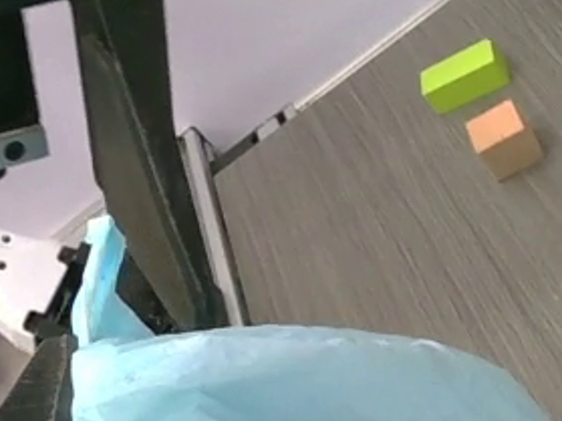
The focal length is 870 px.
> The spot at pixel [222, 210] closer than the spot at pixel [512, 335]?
No
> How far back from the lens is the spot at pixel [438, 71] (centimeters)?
63.1 cm
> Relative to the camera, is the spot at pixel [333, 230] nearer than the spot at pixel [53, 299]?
No
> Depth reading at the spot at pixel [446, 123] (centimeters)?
63.1 cm
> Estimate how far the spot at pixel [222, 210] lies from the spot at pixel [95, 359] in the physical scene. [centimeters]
60.2 cm
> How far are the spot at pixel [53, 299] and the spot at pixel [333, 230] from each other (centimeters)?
22.3 cm
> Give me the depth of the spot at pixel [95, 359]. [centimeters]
12.8 cm
